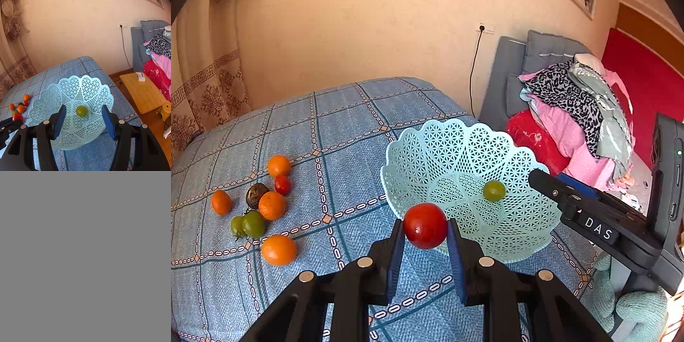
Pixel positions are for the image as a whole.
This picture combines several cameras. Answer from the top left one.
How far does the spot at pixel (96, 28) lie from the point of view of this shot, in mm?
935 mm
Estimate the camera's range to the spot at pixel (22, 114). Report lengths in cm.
26.5 cm
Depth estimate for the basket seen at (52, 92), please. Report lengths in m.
0.254 m
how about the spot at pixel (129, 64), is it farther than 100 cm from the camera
Yes
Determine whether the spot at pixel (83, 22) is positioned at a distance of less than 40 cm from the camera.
No
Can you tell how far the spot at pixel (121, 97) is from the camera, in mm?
221 mm
